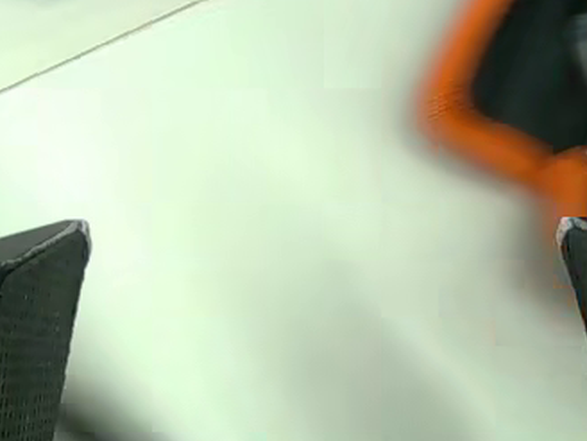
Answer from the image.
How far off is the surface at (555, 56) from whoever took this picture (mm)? 206 mm
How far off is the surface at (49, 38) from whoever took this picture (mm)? 235 mm
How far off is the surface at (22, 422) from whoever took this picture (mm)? 77 mm
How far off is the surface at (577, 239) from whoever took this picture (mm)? 102 mm
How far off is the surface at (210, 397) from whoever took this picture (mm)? 160 mm
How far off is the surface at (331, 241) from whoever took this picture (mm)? 183 mm
